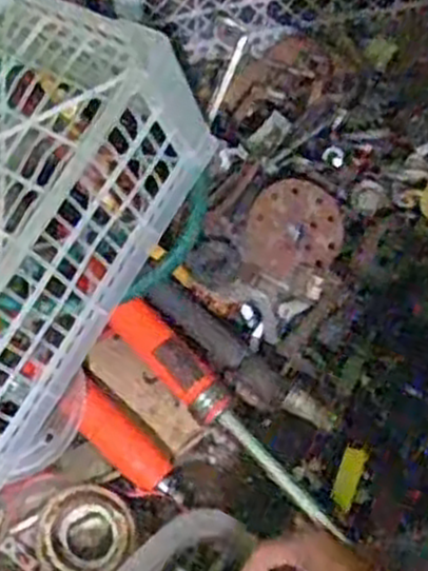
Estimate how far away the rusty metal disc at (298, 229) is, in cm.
76.4
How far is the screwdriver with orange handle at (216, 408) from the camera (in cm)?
72.8
